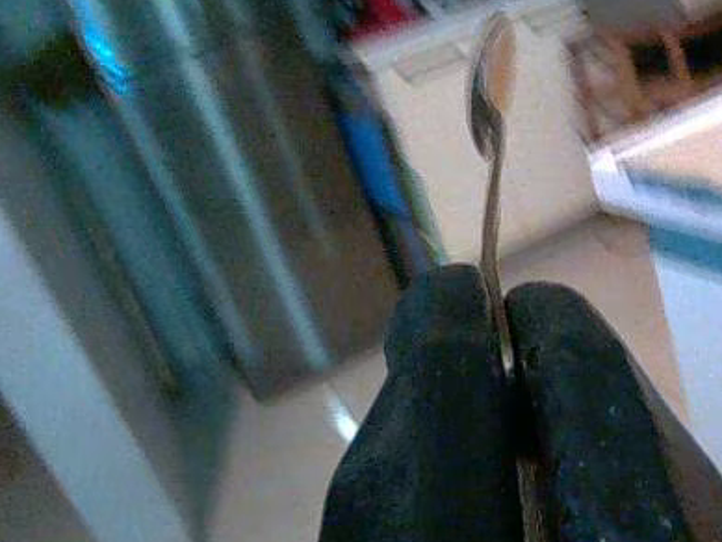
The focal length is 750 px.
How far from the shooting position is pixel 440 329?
7.7 centimetres

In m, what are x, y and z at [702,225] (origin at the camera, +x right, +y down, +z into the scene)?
(0.182, -0.024, 0.383)

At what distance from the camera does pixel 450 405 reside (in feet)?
0.218

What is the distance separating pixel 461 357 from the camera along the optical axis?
0.072 m

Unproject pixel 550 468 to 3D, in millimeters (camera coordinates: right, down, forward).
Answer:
(16, 17, 64)

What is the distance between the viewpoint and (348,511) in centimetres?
6.3

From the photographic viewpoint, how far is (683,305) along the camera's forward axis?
44.4cm

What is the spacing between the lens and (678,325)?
1.510ft

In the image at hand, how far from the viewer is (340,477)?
0.224ft

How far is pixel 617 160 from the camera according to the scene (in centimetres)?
51.0

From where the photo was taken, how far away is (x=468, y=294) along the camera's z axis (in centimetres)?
8.4
